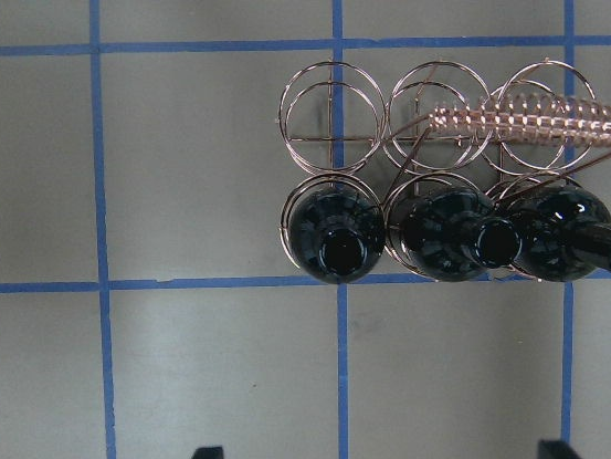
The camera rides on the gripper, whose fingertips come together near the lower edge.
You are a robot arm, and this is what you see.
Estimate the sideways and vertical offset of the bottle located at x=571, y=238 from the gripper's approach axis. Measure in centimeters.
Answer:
Right by 12.5 centimeters and up by 6.1 centimeters
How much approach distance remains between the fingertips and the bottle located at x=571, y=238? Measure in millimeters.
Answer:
147 millimeters
